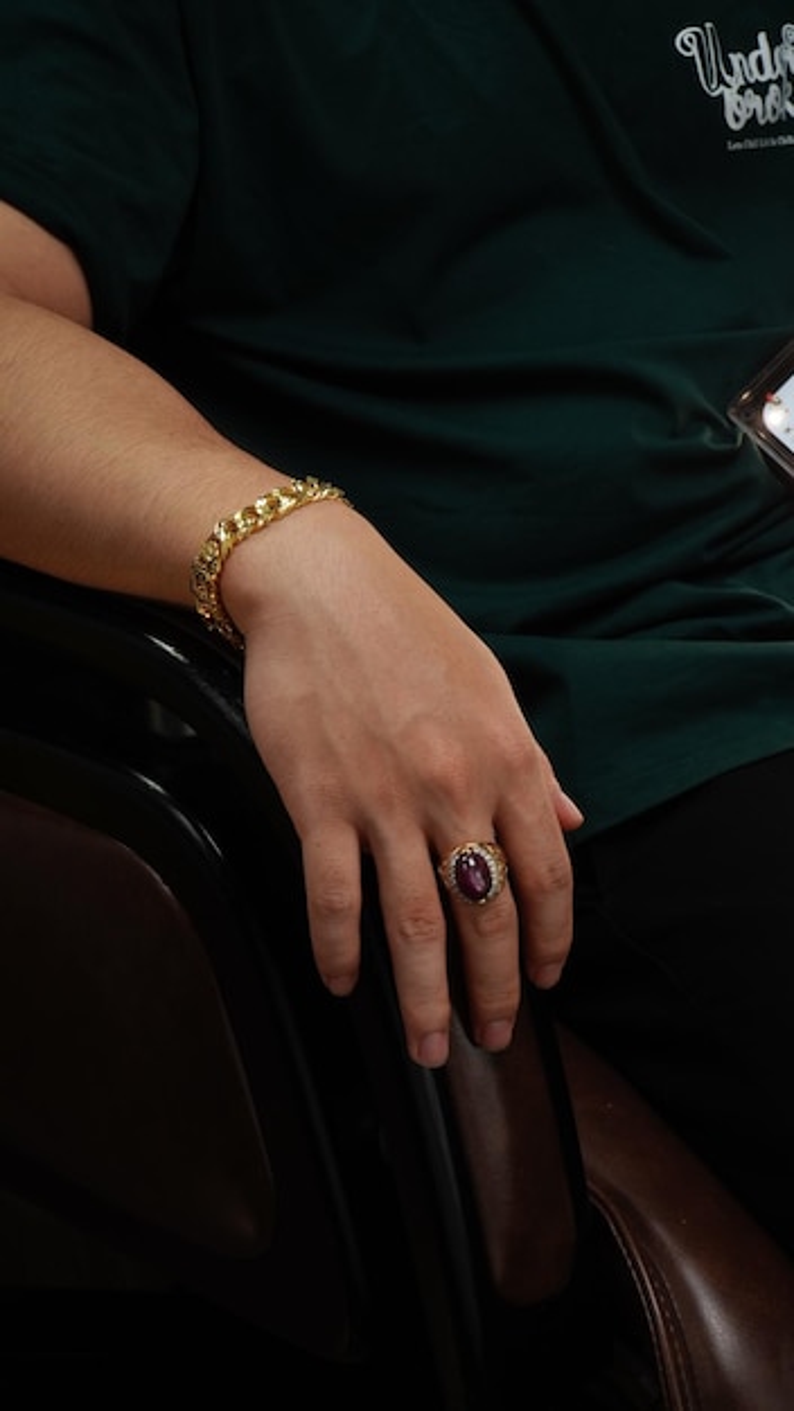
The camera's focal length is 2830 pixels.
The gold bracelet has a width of 0.4 in.
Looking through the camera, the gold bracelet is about 36.3 in away.
